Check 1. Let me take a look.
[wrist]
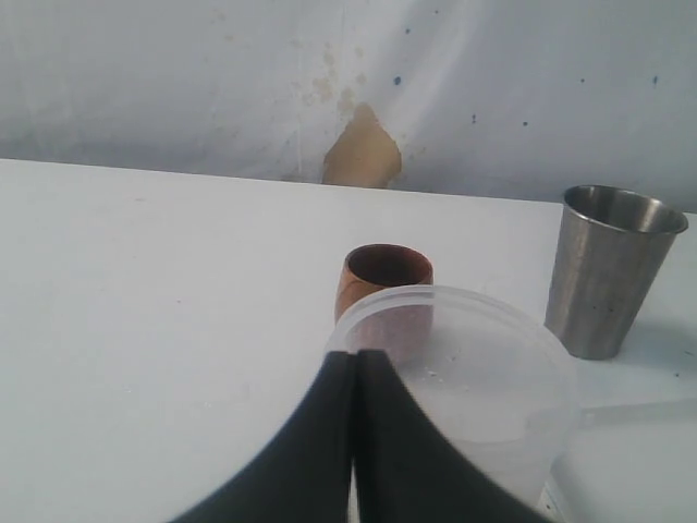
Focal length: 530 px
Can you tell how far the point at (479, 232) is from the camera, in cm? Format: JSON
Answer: {"result_cm": 64.7}
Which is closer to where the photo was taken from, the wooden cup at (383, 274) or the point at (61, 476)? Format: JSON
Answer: {"result": "point at (61, 476)"}
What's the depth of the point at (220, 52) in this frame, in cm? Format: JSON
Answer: {"result_cm": 73.9}
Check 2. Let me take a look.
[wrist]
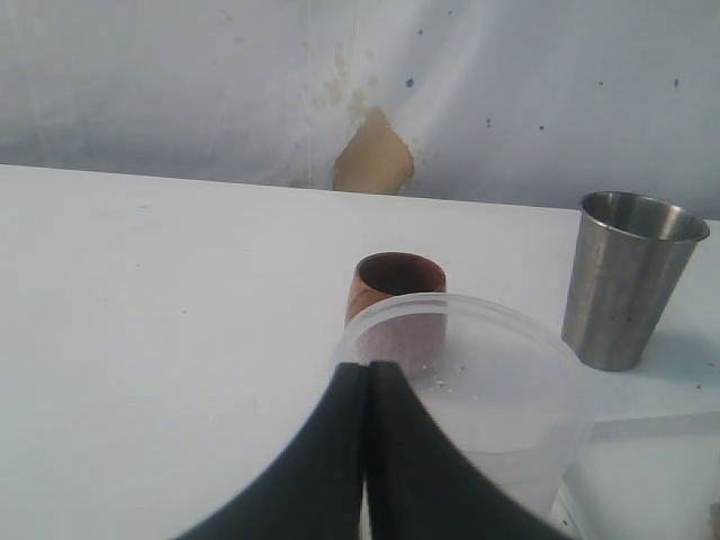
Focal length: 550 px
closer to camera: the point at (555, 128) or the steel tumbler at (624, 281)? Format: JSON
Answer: {"result": "steel tumbler at (624, 281)"}
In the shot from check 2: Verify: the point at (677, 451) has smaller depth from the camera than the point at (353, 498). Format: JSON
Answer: {"result": false}
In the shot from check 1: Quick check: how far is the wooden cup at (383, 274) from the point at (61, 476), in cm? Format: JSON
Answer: {"result_cm": 25.5}
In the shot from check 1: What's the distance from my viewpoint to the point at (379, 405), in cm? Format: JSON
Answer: {"result_cm": 9.0}
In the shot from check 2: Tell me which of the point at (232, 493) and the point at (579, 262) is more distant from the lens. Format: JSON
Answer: {"result": "point at (579, 262)"}
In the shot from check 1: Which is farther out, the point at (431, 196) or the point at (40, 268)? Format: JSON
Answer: {"result": "point at (431, 196)"}
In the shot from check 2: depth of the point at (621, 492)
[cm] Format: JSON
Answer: {"result_cm": 33.9}
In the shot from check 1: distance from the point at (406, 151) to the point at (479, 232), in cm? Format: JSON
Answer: {"result_cm": 18.9}
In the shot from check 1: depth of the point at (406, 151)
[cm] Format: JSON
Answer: {"result_cm": 77.5}
